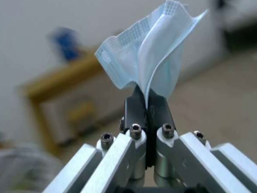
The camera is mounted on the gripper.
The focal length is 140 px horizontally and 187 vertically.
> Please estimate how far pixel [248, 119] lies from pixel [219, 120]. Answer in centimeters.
~20.2 cm.
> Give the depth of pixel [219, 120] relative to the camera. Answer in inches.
~48.3 in.
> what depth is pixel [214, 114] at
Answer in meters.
~1.354 m.
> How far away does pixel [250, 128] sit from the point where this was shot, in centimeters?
~96.4 cm.
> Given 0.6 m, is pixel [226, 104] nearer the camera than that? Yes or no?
No.
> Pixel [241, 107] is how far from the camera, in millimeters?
~1242 mm.
